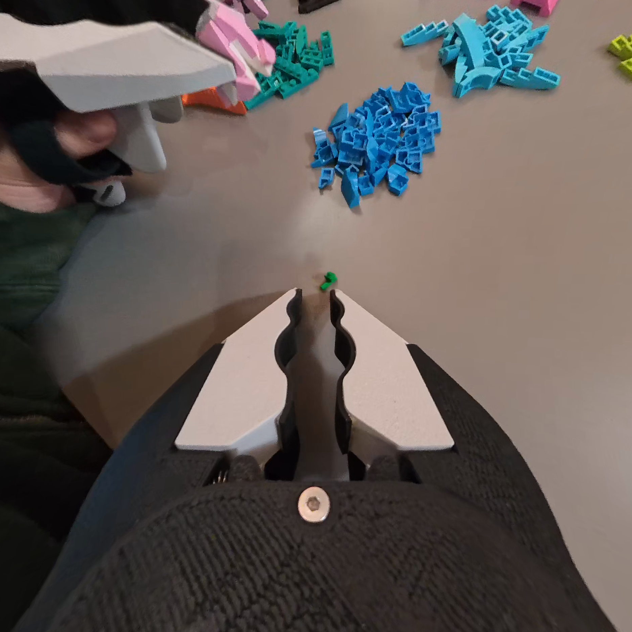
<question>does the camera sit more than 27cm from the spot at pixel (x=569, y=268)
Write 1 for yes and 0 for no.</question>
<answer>0</answer>
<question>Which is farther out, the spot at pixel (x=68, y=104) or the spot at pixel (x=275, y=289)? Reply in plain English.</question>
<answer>Of the spot at pixel (x=68, y=104) and the spot at pixel (x=275, y=289), the one sitting further away is the spot at pixel (x=275, y=289).</answer>
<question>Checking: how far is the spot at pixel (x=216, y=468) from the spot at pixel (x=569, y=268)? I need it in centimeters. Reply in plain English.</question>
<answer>The spot at pixel (x=216, y=468) and the spot at pixel (x=569, y=268) sit about 18.1cm from each other.</answer>
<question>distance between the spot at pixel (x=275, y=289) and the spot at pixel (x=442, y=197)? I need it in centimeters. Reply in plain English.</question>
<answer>The Euclidean distance from the spot at pixel (x=275, y=289) to the spot at pixel (x=442, y=197) measures 11.5cm.</answer>
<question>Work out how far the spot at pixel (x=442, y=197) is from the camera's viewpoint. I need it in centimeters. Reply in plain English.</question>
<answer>The spot at pixel (x=442, y=197) appears at a camera distance of 16.4cm.</answer>
